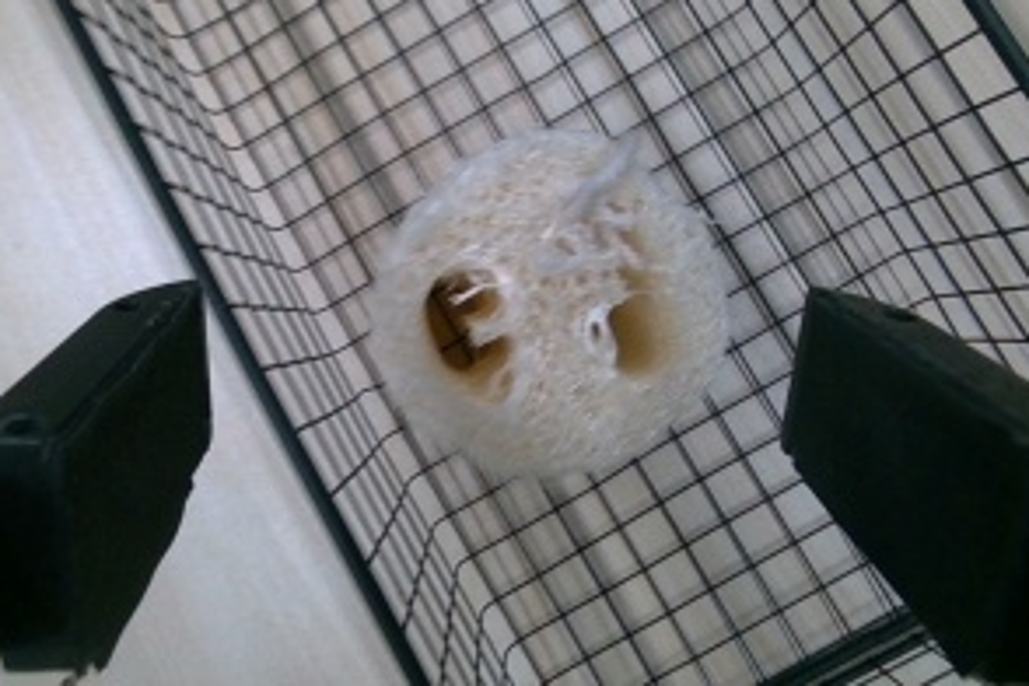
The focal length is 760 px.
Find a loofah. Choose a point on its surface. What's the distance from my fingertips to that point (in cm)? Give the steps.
Where the fingertips would meet: pixel (482, 310), depth ~ 11.2 cm
Loofah: pixel (547, 306), depth ~ 13.3 cm
Forward = object depth - fingertip depth = 13.3 - 11.2 = 2.1 cm
Right of the fingertips ~ 1.3 cm
Down from the fingertips ~ 0.1 cm
Total distance = sqrt(forward**2 + right**2 + down**2) = sqrt(2.1**2 + 1.3**2 + 0.1**2) = 2.5 cm
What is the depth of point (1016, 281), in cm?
20.2
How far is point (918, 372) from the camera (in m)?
0.076
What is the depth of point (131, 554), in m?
0.077
